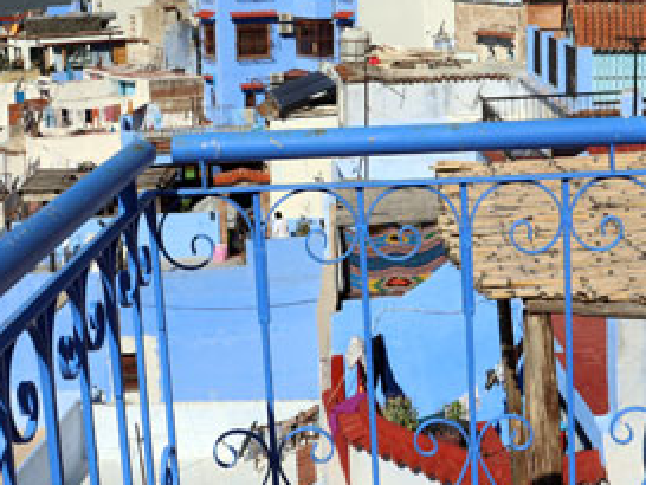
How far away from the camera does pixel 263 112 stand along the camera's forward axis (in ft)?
95.7

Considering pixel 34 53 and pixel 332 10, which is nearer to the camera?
pixel 332 10

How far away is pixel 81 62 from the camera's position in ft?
170

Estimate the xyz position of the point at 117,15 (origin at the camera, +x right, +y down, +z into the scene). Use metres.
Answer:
(-9.25, -10.24, 58.82)

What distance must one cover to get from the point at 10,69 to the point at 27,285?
119 feet

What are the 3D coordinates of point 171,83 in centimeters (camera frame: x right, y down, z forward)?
(-444, -467, 3846)

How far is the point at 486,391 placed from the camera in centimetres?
1062

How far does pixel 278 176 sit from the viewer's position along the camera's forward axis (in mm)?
26102

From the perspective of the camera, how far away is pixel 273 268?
60.9 feet

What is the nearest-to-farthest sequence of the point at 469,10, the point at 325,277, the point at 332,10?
the point at 325,277 → the point at 469,10 → the point at 332,10

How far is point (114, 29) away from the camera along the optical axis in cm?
5569

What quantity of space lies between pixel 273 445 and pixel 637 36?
18236 millimetres

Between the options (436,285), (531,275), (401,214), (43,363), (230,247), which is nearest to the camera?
(43,363)

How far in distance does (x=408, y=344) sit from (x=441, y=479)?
2.11 metres

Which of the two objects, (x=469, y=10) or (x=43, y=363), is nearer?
(x=43, y=363)

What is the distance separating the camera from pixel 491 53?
101ft

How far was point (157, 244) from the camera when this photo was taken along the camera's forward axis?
304 centimetres

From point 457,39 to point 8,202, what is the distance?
12701 millimetres

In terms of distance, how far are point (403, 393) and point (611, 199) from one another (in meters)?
6.05

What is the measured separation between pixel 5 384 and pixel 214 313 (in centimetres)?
1520

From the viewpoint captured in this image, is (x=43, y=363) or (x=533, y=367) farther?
(x=533, y=367)

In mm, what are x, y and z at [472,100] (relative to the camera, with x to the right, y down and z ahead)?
(2598, -2475, 22451)

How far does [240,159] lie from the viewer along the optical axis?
2991 mm
